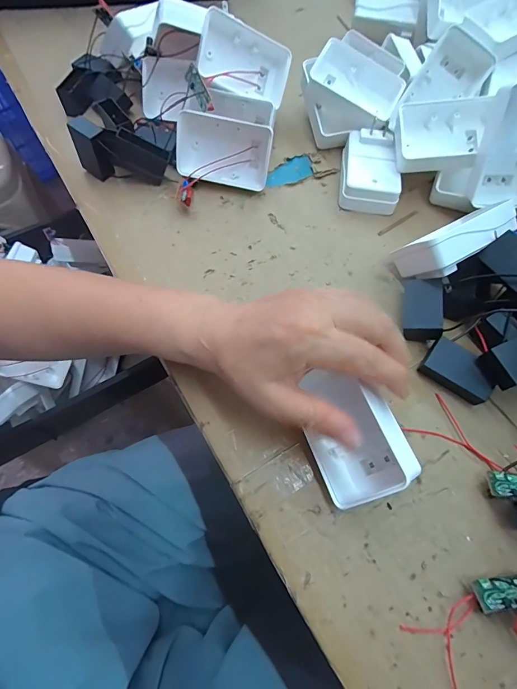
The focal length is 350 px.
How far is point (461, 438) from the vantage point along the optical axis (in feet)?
0.841

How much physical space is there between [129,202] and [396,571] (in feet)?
1.240

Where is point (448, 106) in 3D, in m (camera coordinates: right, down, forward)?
(0.177, -0.222, 0.330)

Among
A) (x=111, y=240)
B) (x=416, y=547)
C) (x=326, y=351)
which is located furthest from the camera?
(x=111, y=240)

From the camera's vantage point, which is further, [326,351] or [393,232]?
[393,232]

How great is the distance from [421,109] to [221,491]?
464 mm

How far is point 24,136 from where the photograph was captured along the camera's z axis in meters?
1.385

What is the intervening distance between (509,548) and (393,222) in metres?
0.278

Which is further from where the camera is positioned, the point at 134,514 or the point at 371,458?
the point at 134,514

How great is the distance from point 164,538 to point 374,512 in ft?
0.838

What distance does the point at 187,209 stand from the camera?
344 millimetres

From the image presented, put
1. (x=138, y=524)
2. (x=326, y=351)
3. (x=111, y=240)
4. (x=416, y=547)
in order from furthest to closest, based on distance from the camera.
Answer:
1. (x=138, y=524)
2. (x=111, y=240)
3. (x=416, y=547)
4. (x=326, y=351)

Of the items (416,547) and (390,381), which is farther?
(416,547)

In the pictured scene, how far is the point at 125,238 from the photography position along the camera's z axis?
12.95 inches

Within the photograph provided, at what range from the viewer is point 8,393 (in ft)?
1.426

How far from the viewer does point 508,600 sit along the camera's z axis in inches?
8.07

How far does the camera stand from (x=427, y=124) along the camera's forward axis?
1.107 feet

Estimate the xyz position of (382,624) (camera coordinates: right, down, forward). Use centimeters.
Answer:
(7.3, 16.5, 20.8)

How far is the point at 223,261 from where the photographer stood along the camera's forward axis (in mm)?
320

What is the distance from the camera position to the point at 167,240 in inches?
12.89

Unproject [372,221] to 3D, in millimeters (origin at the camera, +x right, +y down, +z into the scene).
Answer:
(112, -121, 348)

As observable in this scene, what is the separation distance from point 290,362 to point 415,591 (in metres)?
0.163

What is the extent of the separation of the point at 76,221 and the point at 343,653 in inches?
25.54
